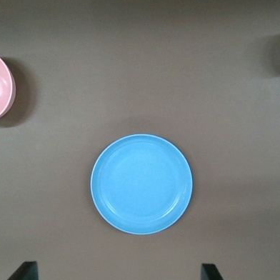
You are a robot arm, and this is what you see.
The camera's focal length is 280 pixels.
Which direction, left or right, aligns the end effector with the blue plate at pixel (141, 183)?
Right
How far away from the viewer does the blue plate at pixel (141, 183) sit? (in centimeters)
About 55.6 centimetres
